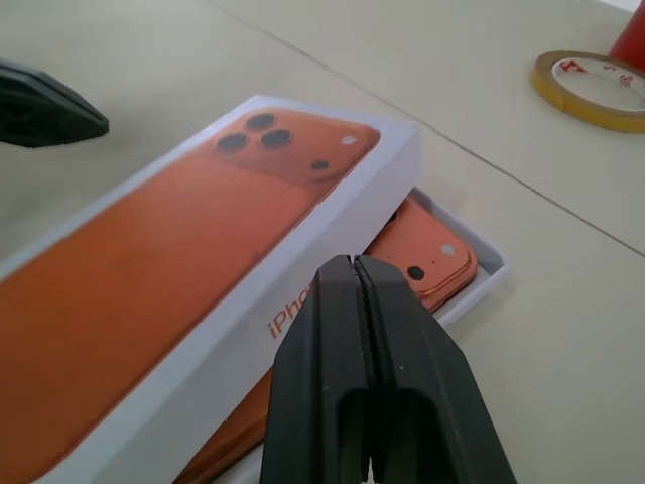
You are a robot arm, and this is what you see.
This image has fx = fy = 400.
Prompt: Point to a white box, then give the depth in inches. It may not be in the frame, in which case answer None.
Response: column 490, row 270, 7.3 inches

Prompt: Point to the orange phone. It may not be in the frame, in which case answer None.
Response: column 427, row 264

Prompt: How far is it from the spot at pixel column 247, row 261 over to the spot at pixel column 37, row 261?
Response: roughly 3.1 inches

